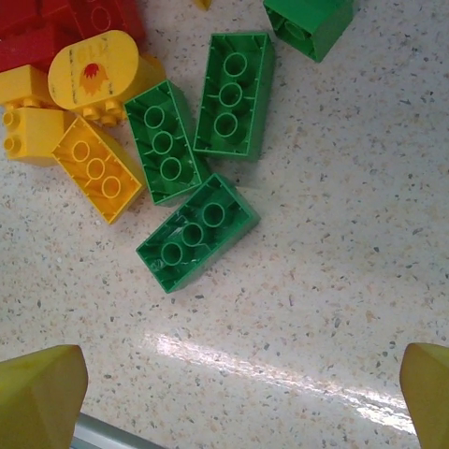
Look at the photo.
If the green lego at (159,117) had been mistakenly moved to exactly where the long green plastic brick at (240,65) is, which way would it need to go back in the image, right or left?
left
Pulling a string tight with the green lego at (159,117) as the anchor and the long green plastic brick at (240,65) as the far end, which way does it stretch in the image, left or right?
right
